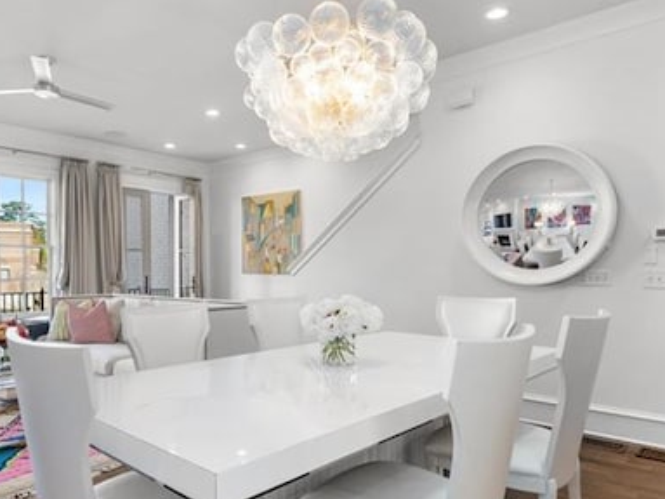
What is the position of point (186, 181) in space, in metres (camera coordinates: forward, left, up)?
(7.15, 2.18, 0.99)

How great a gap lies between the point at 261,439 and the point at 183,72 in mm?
3766

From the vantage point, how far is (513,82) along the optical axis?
3947 mm

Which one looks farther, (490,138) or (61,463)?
(490,138)

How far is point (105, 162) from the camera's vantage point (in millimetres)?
6152

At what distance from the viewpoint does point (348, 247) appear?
4.84 meters

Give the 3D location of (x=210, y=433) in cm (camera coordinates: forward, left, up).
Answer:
(115, 30, -45)

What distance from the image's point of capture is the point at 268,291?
21.6ft

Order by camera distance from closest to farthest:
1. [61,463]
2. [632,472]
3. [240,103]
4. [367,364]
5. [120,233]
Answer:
1. [61,463]
2. [367,364]
3. [632,472]
4. [240,103]
5. [120,233]

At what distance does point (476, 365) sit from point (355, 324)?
845 millimetres

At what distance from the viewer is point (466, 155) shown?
4.11 metres

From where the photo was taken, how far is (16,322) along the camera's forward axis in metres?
4.07

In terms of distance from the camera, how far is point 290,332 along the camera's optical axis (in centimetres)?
284

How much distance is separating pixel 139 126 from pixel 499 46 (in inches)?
150

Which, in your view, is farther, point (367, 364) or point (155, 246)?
point (155, 246)

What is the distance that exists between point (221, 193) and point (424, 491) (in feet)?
20.8

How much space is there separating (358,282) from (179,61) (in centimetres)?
247

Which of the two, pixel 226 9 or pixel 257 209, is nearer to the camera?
pixel 226 9

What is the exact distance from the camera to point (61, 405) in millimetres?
1063

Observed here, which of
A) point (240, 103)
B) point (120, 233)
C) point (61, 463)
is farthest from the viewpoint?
point (120, 233)

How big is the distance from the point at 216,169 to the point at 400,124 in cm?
531

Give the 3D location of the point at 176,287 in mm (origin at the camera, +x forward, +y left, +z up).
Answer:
(7222, 2379, -581)

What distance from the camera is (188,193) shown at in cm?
720
